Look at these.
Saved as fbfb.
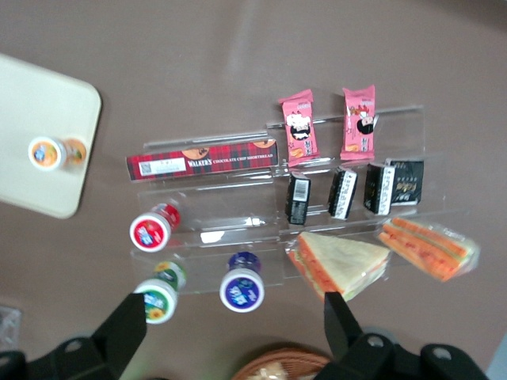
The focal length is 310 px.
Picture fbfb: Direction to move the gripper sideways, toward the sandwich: right.
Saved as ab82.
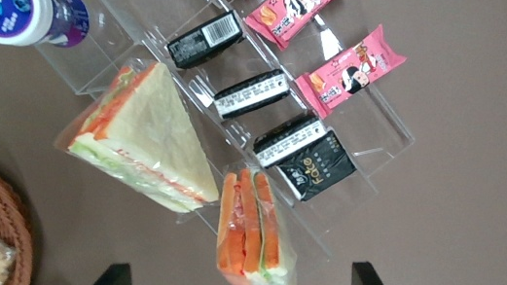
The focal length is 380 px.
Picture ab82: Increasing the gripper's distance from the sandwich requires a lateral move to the right.
